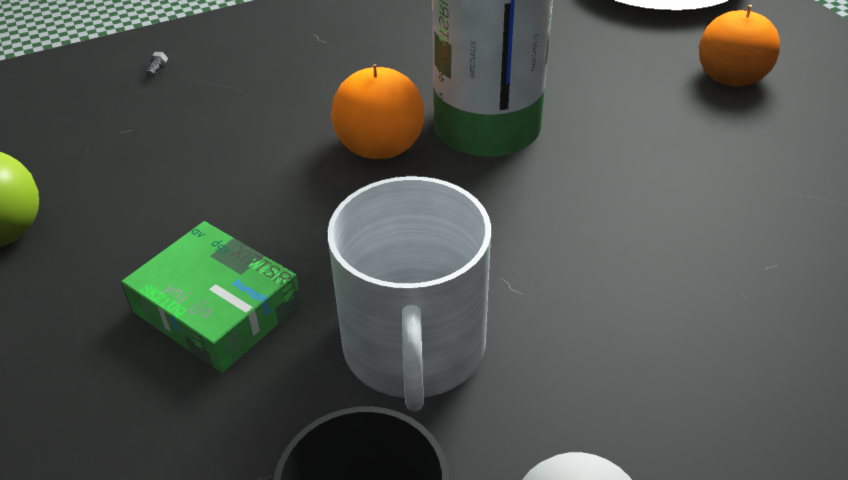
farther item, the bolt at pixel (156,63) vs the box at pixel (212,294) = the bolt
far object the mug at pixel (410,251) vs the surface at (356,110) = the surface at (356,110)
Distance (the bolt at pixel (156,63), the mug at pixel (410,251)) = 35.7 cm
